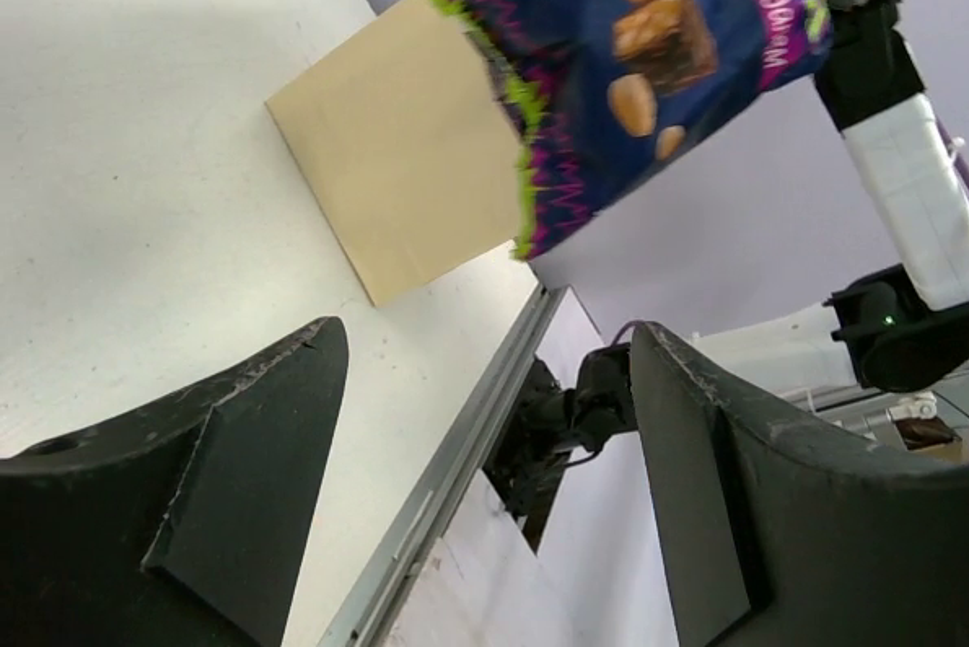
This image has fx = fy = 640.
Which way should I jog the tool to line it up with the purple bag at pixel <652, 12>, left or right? The purple bag at pixel <652, 12>? right.
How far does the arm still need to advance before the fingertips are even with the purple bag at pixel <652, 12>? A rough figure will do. The purple bag at pixel <652, 12>: 12 cm.
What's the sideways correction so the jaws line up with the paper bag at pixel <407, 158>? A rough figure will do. 8 cm to the left.
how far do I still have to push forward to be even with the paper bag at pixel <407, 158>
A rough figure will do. 31 cm ahead.
